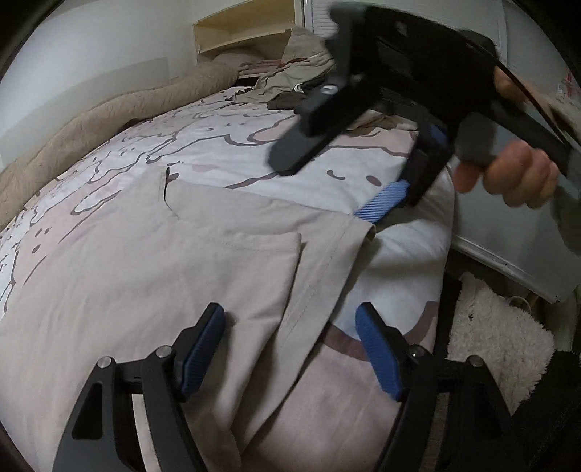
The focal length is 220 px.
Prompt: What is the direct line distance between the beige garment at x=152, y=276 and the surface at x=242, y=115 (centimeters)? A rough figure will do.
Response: Roughly 56 centimeters in a straight line.

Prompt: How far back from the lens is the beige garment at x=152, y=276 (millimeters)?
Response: 141 millimeters.

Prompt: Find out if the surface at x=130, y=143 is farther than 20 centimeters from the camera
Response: Yes.

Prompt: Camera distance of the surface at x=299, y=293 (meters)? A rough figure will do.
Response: Estimated at 0.12 meters.

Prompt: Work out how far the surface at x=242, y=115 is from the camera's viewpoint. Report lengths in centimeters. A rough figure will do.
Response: Maybe 54 centimeters.

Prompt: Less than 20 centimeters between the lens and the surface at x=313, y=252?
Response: Yes.

